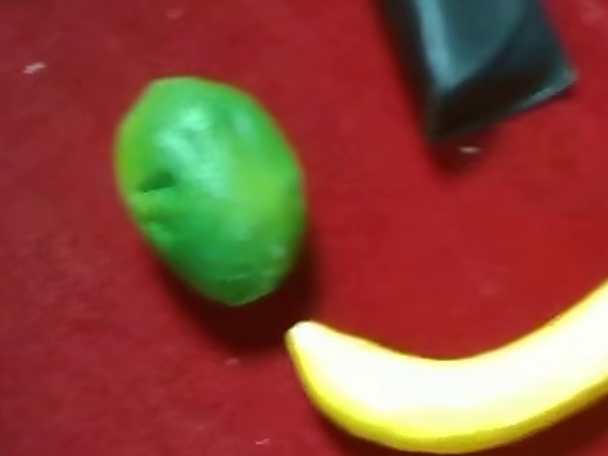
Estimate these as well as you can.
Q: Is the breadth of the lime at <208, 165> smaller than 4.6 inches? Return a boolean.
A: True
Q: How far is the lime at <208, 165> from where the picture was taken? A rough figure will do.
A: 14 inches
